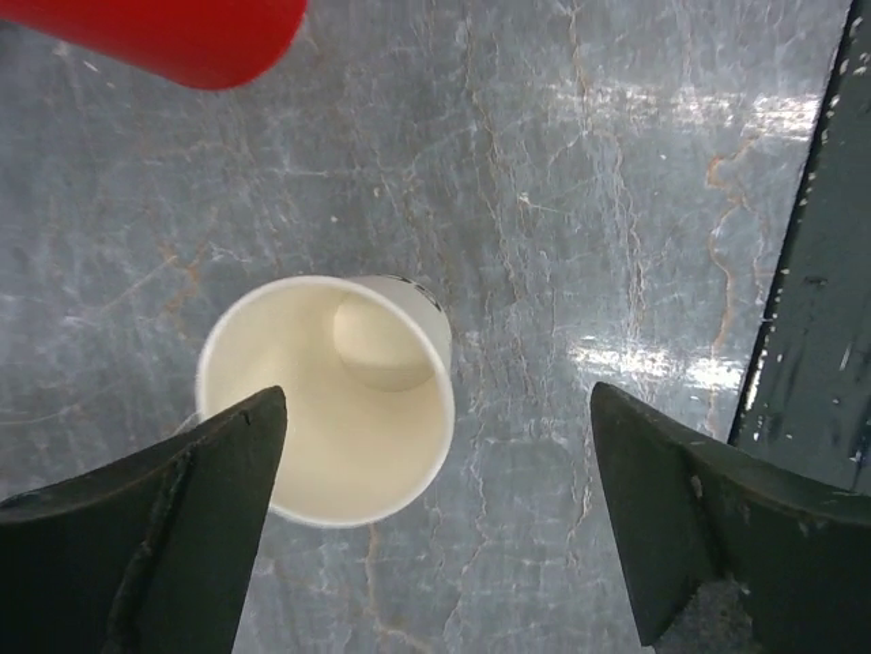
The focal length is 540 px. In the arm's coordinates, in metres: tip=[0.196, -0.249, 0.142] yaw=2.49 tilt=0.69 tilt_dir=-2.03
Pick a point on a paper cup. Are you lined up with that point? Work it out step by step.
Paper cup: pixel (355, 348)
Going straight down, the gripper lands at: (480, 314)
Gap right in the image ≈ -0.066 m
Gap up in the image ≈ -0.019 m
Image right, in the arm's axes = (cos(yaw), sin(yaw)) = (cos(2.49), sin(2.49)) = (-0.795, 0.606)
Image up, in the arm's axes = (-sin(yaw), cos(yaw)) = (-0.606, -0.795)
Move = gap right × image right + gap up × image up = -0.066 × (-0.795, 0.606) + (-0.019) × (-0.606, -0.795) = (0.064, -0.025) m
New position = tip + move = (0.196, -0.249) + (0.064, -0.025) = (0.260, -0.274) m
Distance to move = √(0.064² + (-0.025)²) = 0.069 m
Lined up (within 0.02 m)? 0.069 ≥ 0.02, so no
